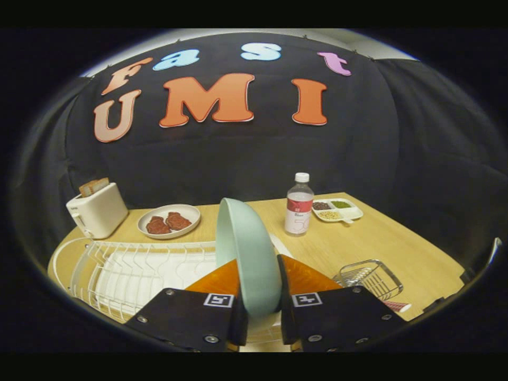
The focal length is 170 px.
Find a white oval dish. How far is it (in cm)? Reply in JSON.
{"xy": [169, 220], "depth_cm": 44.1}
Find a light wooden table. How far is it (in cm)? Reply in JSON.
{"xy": [390, 248], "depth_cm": 31.1}
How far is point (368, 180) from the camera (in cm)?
71.4
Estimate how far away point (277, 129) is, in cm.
58.6
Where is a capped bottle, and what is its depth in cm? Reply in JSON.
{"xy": [299, 205], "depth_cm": 38.1}
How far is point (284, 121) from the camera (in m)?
0.575
